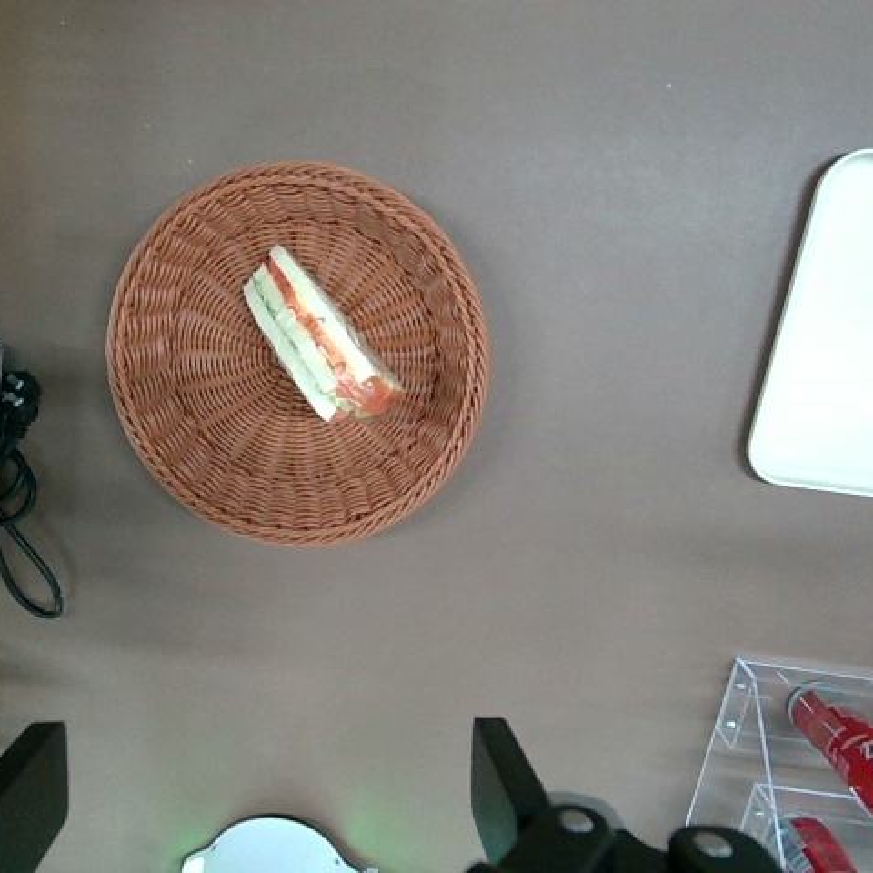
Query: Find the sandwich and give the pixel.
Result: x=319, y=337
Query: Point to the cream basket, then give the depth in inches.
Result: This image doesn't seem to have a cream basket in it.
